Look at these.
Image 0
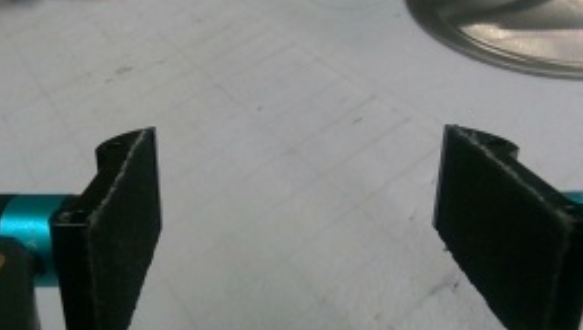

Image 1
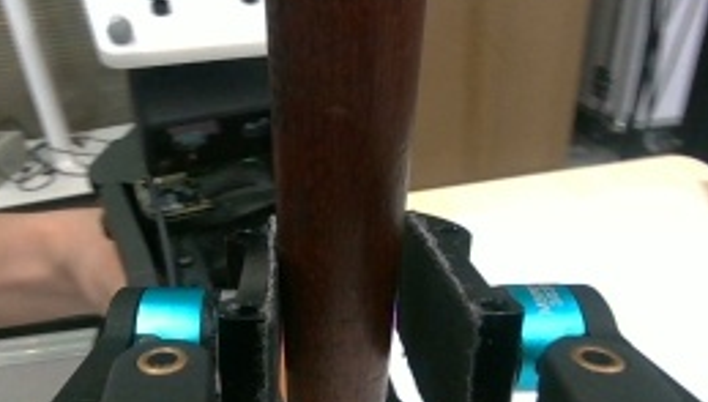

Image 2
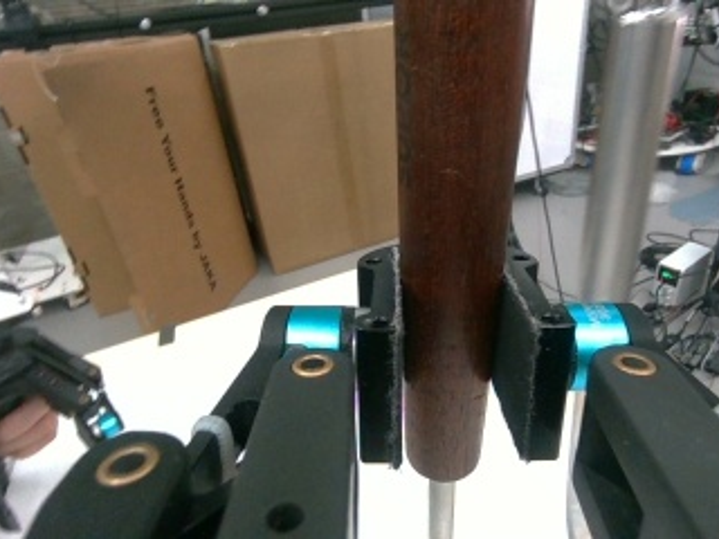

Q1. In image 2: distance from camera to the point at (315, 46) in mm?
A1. 1741

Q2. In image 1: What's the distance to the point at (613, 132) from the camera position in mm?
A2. 2151

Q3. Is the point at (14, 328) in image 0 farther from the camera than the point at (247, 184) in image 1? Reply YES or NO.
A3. NO

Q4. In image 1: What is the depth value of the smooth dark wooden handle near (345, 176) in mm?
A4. 84

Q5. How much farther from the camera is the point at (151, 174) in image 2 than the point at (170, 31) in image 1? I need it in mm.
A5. 1338

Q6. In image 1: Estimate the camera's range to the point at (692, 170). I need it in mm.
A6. 675

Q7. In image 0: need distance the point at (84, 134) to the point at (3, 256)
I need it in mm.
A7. 171

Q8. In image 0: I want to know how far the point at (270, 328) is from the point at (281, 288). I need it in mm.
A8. 14

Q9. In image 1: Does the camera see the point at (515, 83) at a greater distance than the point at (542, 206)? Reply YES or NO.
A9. YES

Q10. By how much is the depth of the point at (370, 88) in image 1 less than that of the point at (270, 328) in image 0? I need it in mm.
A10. 77

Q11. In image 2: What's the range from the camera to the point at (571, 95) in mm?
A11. 2328

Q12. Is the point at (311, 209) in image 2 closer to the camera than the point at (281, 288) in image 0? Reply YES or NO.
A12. NO

